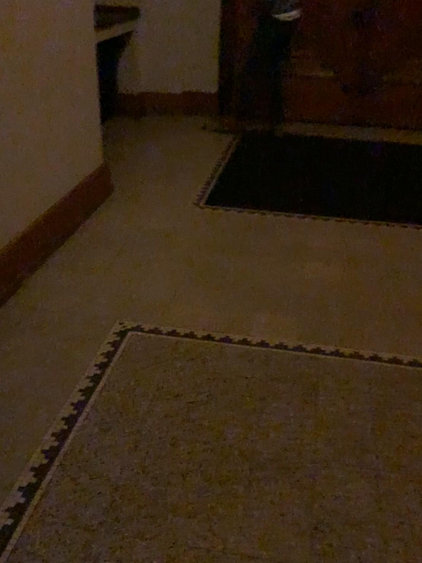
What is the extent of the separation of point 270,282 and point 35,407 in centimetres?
138

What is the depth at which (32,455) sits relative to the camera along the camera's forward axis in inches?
75.9

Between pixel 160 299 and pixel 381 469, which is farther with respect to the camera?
pixel 160 299

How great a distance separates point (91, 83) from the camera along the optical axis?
12.3ft

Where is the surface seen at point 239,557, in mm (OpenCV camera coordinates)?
(78, 756, 1619)

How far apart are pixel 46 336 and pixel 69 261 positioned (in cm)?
69

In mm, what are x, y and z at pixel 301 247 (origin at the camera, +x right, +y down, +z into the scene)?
(522, -192, 3445)

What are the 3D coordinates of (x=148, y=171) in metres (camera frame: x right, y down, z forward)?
(-0.47, -0.82, 4.54)

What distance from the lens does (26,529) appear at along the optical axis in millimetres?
1679

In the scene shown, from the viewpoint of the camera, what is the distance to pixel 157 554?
1619mm

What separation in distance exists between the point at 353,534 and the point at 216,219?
2.37 meters

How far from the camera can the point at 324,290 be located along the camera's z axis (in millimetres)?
2995

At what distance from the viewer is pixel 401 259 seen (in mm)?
3351

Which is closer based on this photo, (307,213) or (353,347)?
(353,347)

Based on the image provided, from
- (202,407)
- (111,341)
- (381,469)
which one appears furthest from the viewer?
(111,341)

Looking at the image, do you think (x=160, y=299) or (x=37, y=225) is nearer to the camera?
(x=160, y=299)

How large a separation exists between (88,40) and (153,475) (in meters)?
2.74

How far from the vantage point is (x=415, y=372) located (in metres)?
2.40

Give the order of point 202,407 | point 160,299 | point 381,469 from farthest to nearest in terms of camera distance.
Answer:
1. point 160,299
2. point 202,407
3. point 381,469

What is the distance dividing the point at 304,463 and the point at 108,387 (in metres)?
0.79

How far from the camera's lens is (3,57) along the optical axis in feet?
8.65

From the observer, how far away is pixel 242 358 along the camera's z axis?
245 cm

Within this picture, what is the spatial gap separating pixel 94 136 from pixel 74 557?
283cm
